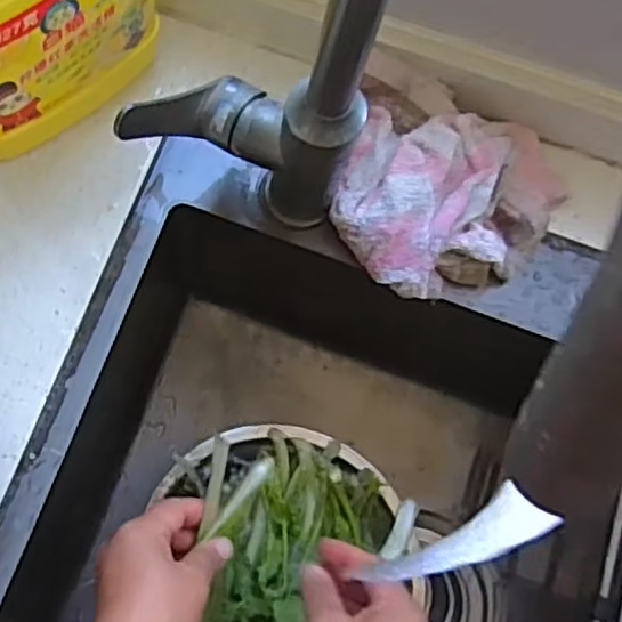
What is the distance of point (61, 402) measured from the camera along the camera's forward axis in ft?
1.501

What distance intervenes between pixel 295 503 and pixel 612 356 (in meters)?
0.492

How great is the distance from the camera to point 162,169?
501 mm

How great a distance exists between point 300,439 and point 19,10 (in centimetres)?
38.6

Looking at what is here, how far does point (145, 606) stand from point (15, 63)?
30.6cm

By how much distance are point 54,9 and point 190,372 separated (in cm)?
36.8

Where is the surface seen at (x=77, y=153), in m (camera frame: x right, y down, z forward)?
(-0.155, -0.104, 0.485)

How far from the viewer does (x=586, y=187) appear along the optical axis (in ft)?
1.770

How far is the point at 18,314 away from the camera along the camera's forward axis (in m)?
0.461

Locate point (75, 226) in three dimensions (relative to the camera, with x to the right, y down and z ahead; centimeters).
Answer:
(-15.1, -5.4, 47.3)

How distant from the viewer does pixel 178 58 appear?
510mm

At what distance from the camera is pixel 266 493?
1.982 feet

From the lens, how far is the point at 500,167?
496 mm

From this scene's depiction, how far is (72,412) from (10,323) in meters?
0.067

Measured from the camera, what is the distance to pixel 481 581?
0.687m

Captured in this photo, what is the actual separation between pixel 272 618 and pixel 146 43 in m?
0.410

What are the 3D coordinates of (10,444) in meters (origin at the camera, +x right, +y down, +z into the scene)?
(-0.178, 0.079, 0.445)

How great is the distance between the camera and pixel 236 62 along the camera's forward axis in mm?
525
